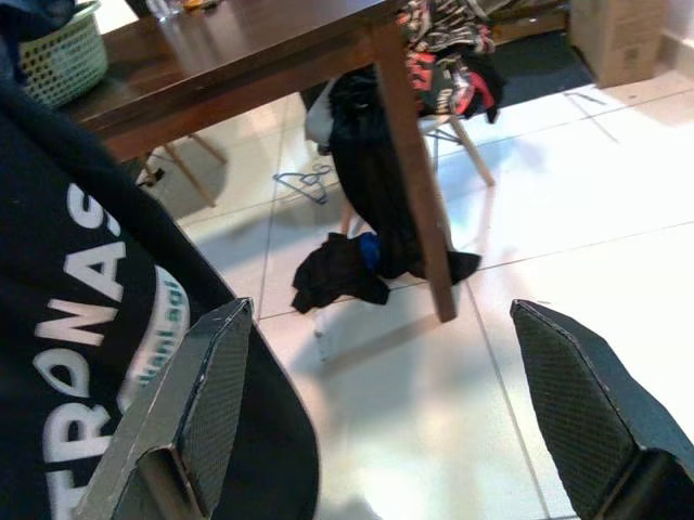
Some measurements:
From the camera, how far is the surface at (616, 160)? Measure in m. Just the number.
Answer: 1.204
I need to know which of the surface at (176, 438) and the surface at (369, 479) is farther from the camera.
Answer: surface at (369, 479)
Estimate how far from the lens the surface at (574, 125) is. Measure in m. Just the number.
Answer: 1.360
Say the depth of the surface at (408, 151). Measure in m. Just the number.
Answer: 0.728
